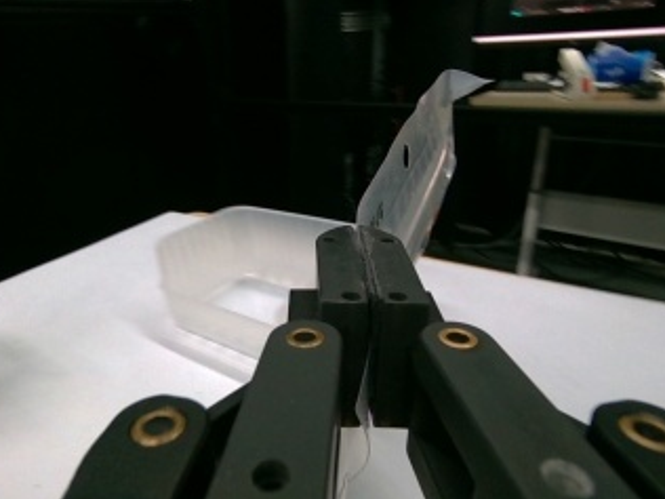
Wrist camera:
[request] is the camera less than 0.8 m away from the spot at <295, 47>
[reply] No.
[request] Is the spot at <642, 74> or the spot at <371, 68> the nearer one?
[reply] The spot at <642, 74>.
[request] Could you estimate how far the spot at <226, 346> is from the camera?
[reply] Approx. 0.44 m.
[request] Judging by depth only, is the spot at <363, 291> nearer to the viewer than the spot at <375, 30>?
[reply] Yes.
[request] Compute the depth of the spot at <62, 285> in camera coordinates.
[reply] Approx. 0.57 m.
